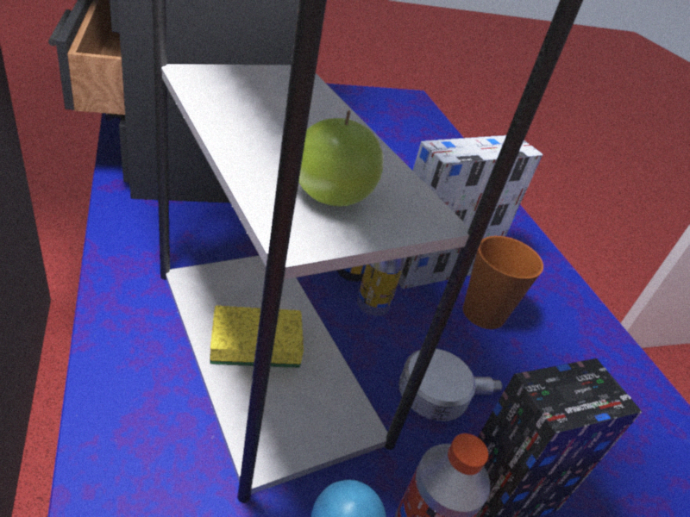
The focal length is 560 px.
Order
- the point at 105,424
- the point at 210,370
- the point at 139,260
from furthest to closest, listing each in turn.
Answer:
the point at 139,260 > the point at 210,370 > the point at 105,424

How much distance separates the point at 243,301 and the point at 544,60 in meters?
0.484

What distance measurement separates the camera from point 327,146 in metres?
0.379

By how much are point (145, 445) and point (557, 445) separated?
1.257ft

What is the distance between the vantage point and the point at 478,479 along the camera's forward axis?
0.458 metres

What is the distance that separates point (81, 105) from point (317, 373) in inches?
19.54

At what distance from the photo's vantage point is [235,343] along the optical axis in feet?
2.029

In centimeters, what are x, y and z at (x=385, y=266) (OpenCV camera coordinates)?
(5.0, 1.0, 70.0)

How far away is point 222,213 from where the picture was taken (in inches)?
34.22

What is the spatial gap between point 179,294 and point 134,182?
0.235 m

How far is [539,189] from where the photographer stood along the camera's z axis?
8.670ft

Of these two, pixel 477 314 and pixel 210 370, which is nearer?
pixel 210 370

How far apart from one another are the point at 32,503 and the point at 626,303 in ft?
6.390

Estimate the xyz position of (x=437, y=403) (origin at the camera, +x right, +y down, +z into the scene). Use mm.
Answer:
(102, 160, 616)

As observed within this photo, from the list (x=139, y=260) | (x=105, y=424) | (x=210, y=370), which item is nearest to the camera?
(x=105, y=424)

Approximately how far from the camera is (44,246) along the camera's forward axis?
5.697ft

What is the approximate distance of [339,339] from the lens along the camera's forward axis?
2.324ft

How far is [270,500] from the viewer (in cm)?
53.0

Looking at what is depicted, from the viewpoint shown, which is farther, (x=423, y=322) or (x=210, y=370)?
(x=423, y=322)

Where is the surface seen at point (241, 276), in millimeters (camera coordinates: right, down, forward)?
(-140, 24, 749)

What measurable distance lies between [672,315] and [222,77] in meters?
1.742

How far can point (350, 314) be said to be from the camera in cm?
74.6

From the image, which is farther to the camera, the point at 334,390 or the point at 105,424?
the point at 334,390
